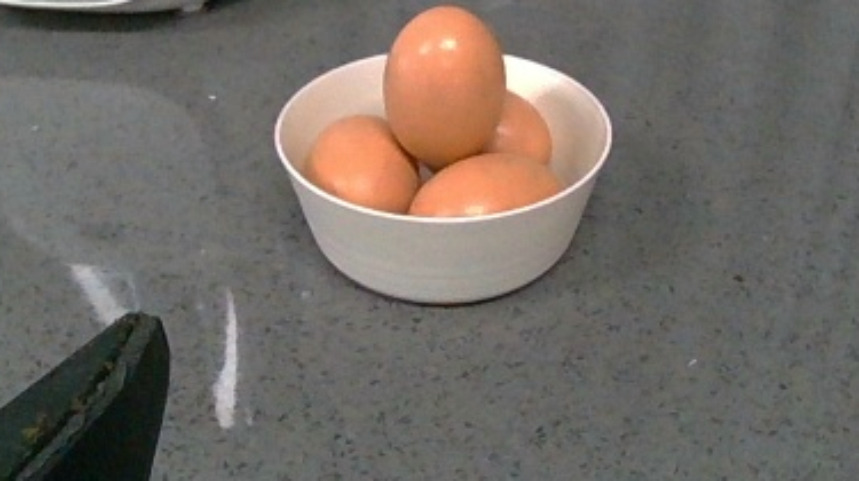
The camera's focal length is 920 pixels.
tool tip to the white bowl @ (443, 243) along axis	15.8 cm
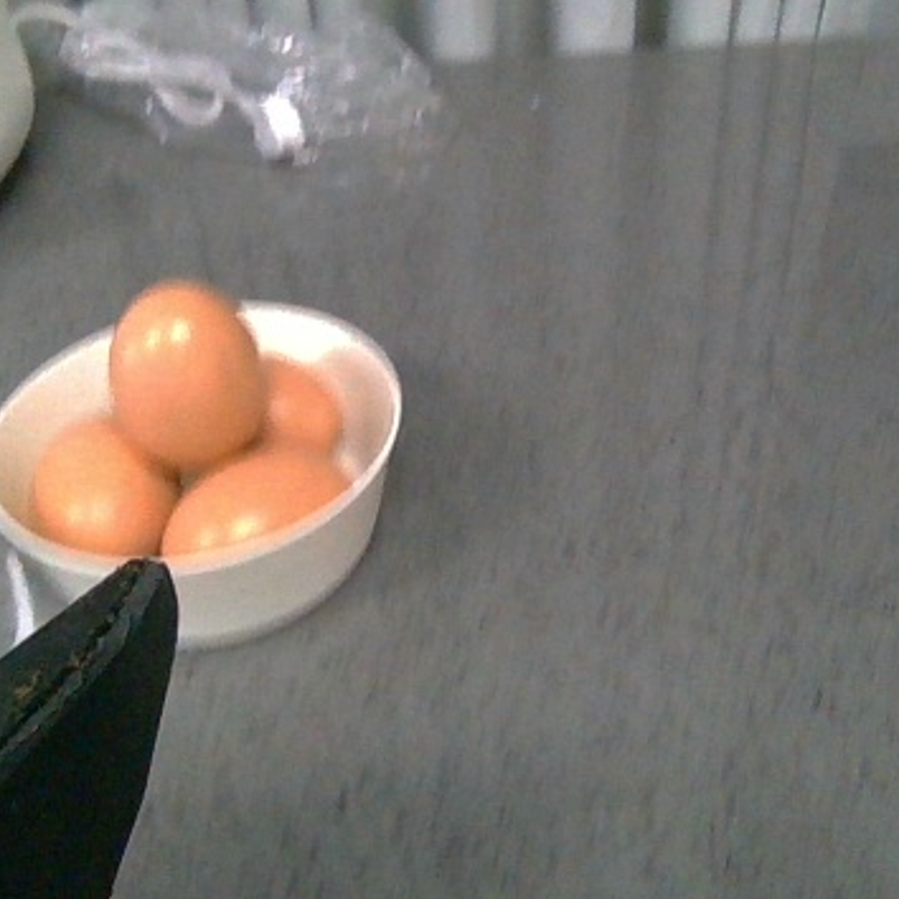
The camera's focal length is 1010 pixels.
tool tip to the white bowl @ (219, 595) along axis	12.0 cm
